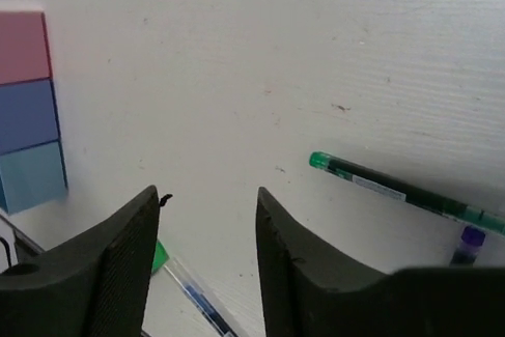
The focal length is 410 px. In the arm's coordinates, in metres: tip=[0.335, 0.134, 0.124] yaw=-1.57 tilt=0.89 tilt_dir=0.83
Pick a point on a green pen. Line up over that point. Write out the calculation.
Green pen: at (421, 195)
Where the gripper would land: (350, 130)
Error right in the image ≈ 0.044 m
Error up in the image ≈ -0.024 m
Image right, in the arm's axes = (cos(yaw), sin(yaw)) = (cos(-1.57), sin(-1.57)) = (0.001, -1.000)
Image up, in the arm's axes = (-sin(yaw), cos(yaw)) = (1.000, 0.001)
Move = error right × image right + error up × image up = 0.044 × (0.001, -1.000) + (-0.024) × (1.000, 0.001) = (-0.024, -0.044) m
Target = tip + move = (0.335, 0.134) + (-0.024, -0.044) = (0.311, 0.090) m
Length of the move = √((-0.024)² + (-0.044)²) = 0.050 m
Lined up already (within 0.02 m)? 0.050 ≥ 0.02, so no
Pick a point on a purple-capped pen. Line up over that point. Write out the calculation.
Purple-capped pen: at (468, 242)
Where the gripper would land: (350, 130)
Error right in the image ≈ 0.069 m
Error up in the image ≈ -0.042 m
Image right, in the arm's axes = (cos(yaw), sin(yaw)) = (cos(-1.57), sin(-1.57)) = (0.001, -1.000)
Image up, in the arm's axes = (-sin(yaw), cos(yaw)) = (1.000, 0.001)
Move = error right × image right + error up × image up = 0.069 × (0.001, -1.000) + (-0.042) × (1.000, 0.001) = (-0.042, -0.069) m
Target = tip + move = (0.335, 0.134) + (-0.042, -0.069) = (0.293, 0.065) m
Length of the move = √((-0.042)² + (-0.069)²) = 0.081 m
Lined up already (within 0.02 m)? 0.081 ≥ 0.02, so no
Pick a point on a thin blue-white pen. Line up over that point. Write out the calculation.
Thin blue-white pen: at (214, 314)
Where the gripper would land: (350, 130)
Error right in the image ≈ -0.106 m
Error up in the image ≈ -0.191 m
Image right, in the arm's axes = (cos(yaw), sin(yaw)) = (cos(-1.57), sin(-1.57)) = (0.001, -1.000)
Image up, in the arm's axes = (-sin(yaw), cos(yaw)) = (1.000, 0.001)
Move = error right × image right + error up × image up = -0.106 × (0.001, -1.000) + (-0.191) × (1.000, 0.001) = (-0.191, 0.106) m
Target = tip + move = (0.335, 0.134) + (-0.191, 0.106) = (0.144, 0.240) m
Length of the move = √((-0.191)² + 0.106²) = 0.218 m
Lined up already (within 0.02 m)? 0.218 ≥ 0.02, so no
